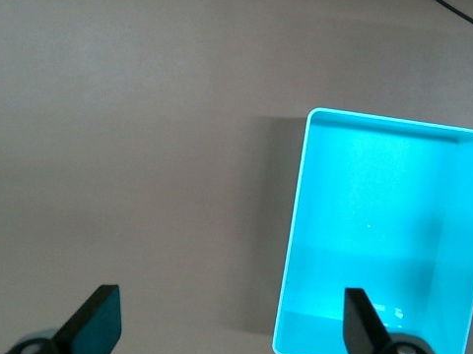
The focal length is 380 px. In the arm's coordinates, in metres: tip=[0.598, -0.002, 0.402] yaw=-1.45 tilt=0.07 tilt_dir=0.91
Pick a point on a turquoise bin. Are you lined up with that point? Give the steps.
Turquoise bin: at (397, 194)
Where the gripper would land: (265, 179)
Offset right in the image ≈ 0.190 m
Offset up in the image ≈ -0.023 m
Image right, in the arm's axes = (cos(yaw), sin(yaw)) = (cos(-1.45), sin(-1.45)) = (0.121, -0.993)
Image up, in the arm's axes = (-sin(yaw), cos(yaw)) = (0.993, 0.121)
Move = offset right × image right + offset up × image up = 0.190 × (0.121, -0.993) + (-0.023) × (0.993, 0.121) = (0.000, -0.191) m
Target = tip + move = (0.598, -0.002) + (0.000, -0.191) = (0.598, -0.193) m
Distance to move = √(0.000² + (-0.191)²) = 0.191 m
Lined up (within 0.02 m)? 0.191 ≥ 0.02, so no
